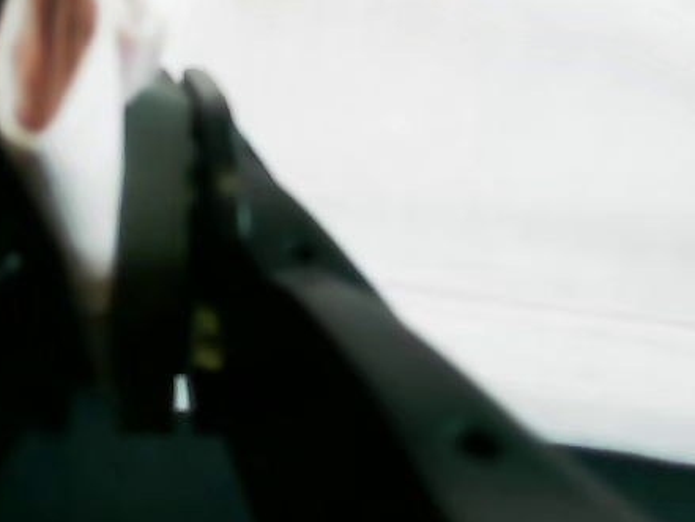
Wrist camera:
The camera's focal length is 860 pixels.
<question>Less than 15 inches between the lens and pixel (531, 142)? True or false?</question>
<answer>True</answer>
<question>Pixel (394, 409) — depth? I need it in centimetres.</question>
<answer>7.1 centimetres</answer>
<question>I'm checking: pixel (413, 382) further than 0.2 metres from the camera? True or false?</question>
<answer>False</answer>
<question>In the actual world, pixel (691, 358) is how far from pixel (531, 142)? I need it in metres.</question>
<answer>0.053 metres</answer>
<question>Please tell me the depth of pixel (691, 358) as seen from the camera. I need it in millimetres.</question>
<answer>182 millimetres</answer>
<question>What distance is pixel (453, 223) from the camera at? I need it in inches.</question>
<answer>6.2 inches</answer>
